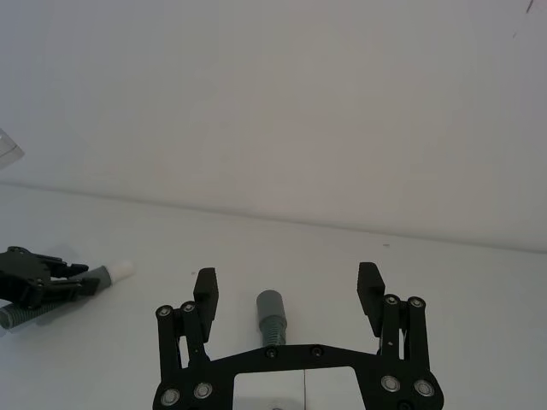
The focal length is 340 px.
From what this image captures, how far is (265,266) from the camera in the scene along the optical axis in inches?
17.59

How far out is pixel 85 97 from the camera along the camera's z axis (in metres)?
0.536

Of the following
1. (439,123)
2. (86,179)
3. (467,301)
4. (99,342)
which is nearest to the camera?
(99,342)

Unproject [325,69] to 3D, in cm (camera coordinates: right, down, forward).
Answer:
(6.7, -18.0, 44.5)

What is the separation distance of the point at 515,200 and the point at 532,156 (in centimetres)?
6.8

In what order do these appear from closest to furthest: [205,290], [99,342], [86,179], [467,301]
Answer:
[205,290] → [99,342] → [467,301] → [86,179]

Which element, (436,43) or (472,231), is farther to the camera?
(472,231)

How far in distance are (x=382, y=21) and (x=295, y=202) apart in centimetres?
28.3

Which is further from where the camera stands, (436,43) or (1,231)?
(1,231)

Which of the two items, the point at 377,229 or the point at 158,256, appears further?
the point at 377,229

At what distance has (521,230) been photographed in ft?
1.665

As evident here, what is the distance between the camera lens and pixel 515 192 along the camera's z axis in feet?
1.580

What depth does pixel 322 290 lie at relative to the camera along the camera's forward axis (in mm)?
405

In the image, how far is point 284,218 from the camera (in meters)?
0.576

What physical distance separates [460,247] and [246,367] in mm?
498

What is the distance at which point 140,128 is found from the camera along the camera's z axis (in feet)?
1.791

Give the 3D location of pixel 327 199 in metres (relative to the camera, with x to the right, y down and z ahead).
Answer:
(0.085, -0.009, 0.544)

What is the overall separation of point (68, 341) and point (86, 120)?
380 mm

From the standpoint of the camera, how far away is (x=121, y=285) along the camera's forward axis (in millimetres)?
398

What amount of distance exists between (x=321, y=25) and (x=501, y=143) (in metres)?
0.289

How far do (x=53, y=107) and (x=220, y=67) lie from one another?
30.7 centimetres

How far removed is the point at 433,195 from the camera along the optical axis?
50.5cm

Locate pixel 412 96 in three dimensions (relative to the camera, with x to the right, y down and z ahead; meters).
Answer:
(0.182, -0.144, 0.442)
